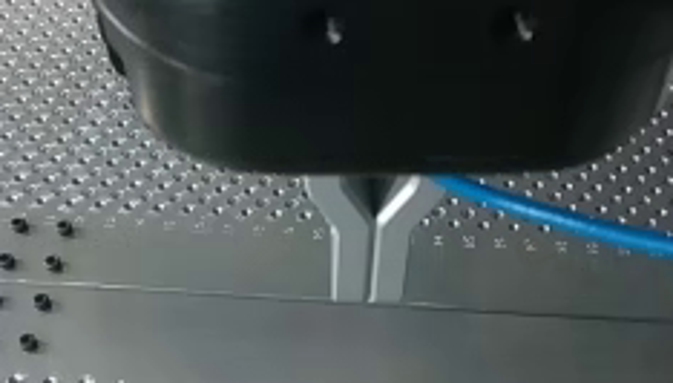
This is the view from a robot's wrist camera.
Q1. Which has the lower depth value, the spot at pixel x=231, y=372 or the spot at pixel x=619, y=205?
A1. spot at pixel x=231, y=372

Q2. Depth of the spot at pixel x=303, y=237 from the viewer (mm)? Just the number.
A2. 575

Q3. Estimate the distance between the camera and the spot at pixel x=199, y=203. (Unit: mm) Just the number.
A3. 593

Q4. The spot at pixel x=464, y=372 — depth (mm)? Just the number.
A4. 509

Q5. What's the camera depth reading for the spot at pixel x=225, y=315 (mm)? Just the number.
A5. 529

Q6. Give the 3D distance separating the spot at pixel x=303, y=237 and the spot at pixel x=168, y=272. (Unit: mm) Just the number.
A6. 91

